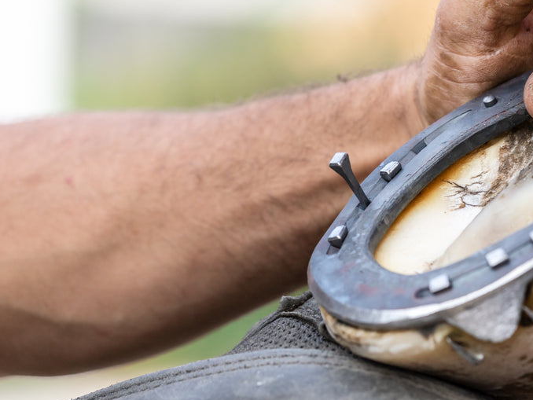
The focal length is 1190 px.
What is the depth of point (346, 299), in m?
0.342
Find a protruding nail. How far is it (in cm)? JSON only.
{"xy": [349, 176], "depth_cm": 38.6}
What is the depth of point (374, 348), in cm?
34.0
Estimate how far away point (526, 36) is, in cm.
45.8
